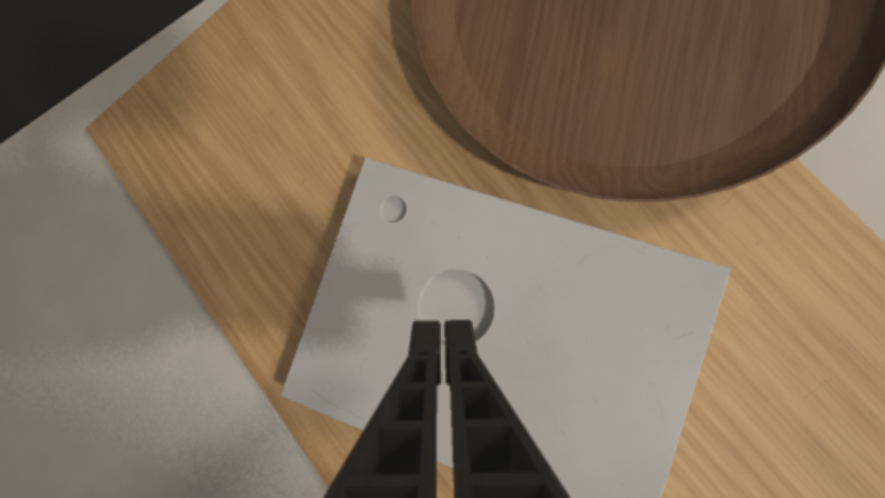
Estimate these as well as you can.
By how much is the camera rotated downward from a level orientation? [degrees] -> About 80°
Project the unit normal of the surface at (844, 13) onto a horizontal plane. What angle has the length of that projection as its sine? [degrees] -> About 26°
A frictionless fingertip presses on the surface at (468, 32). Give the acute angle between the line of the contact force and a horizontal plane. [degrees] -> About 90°
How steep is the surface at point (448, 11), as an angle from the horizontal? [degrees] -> About 24°
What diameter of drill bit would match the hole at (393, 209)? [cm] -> About 1.2 centimeters
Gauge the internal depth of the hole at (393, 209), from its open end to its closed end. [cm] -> About 0.3 centimeters
